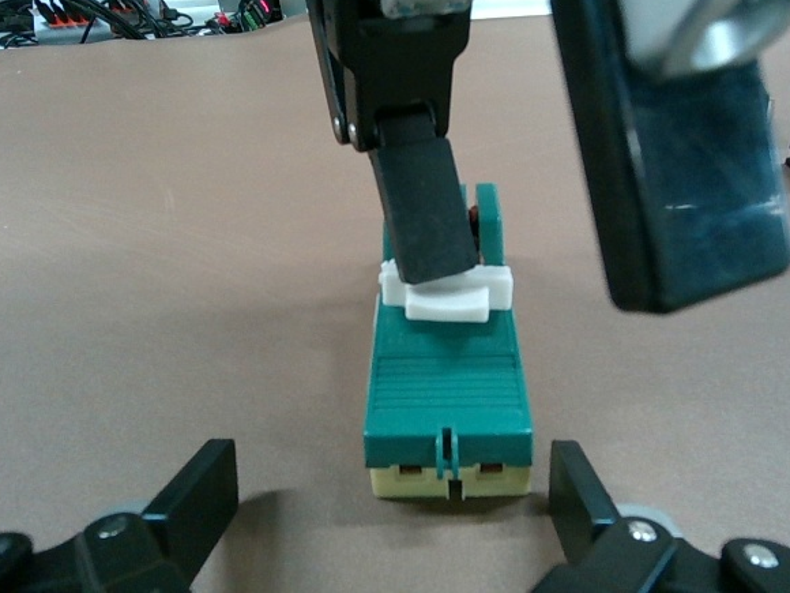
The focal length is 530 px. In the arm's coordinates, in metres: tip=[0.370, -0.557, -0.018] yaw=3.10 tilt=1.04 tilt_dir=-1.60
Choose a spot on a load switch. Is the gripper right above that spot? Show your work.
Load switch: at (450, 381)
Spot straight below the gripper: (392, 471)
Gap right in the image ≈ 0.019 m
Gap up in the image ≈ 0.004 m
Image right, in the arm's axes = (cos(yaw), sin(yaw)) = (cos(3.10), sin(3.10)) = (-0.999, 0.042)
Image up, in the arm's axes = (-sin(yaw), cos(yaw)) = (-0.042, -0.999)
Move = gap right × image right + gap up × image up = 0.019 × (-0.999, 0.042) + 0.004 × (-0.042, -0.999) = (-0.019, -0.003) m
Goal = tip + move = (0.370, -0.557) + (-0.019, -0.003) = (0.351, -0.560) m
Distance to move = √((-0.019)² + (-0.003)²) = 0.019 m
Lined up (within 0.02 m)? 0.019 < 0.02, so yes
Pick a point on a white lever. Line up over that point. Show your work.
White lever: at (443, 297)
Spot straight below the gripper: (392, 471)
Gap right in the image ≈ 0.018 m
Gap up in the image ≈ 0.023 m
Image right, in the arm's axes = (cos(yaw), sin(yaw)) = (cos(3.10), sin(3.10)) = (-0.999, 0.042)
Image up, in the arm's axes = (-sin(yaw), cos(yaw)) = (-0.042, -0.999)
Move = gap right × image right + gap up × image up = 0.018 × (-0.999, 0.042) + 0.023 × (-0.042, -0.999) = (-0.019, -0.022) m
Goal = tip + move = (0.370, -0.557) + (-0.019, -0.022) = (0.351, -0.579) m
Distance to move = √((-0.019)² + (-0.022)²) = 0.029 m
Lined up before the move (within 0.02 m)? 0.029 ≥ 0.02, so no
